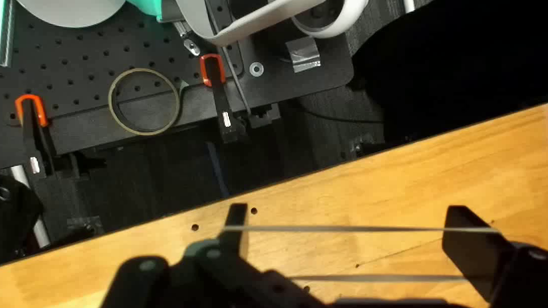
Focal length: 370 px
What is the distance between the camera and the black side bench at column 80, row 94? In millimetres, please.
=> 455
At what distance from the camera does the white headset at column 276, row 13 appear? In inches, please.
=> 13.6
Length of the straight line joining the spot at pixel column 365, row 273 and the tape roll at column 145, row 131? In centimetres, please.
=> 35.1
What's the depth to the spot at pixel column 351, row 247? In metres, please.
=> 0.503
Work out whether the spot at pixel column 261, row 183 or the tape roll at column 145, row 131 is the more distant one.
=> spot at pixel column 261, row 183
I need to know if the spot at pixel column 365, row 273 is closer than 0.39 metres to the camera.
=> no
